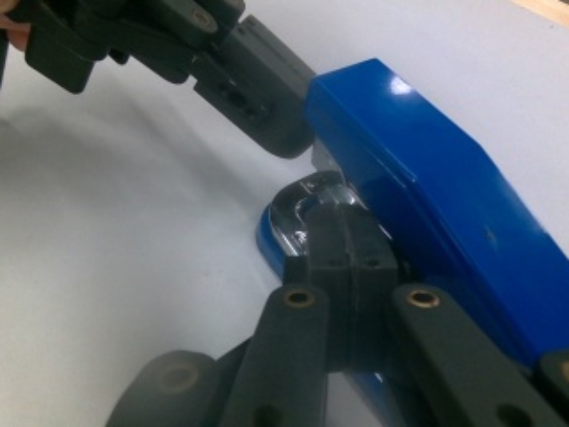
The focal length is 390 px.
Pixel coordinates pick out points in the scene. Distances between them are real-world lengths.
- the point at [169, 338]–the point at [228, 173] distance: 0.069 m
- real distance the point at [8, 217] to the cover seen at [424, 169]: 0.142 m
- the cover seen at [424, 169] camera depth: 0.083 m
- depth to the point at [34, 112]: 0.179 m
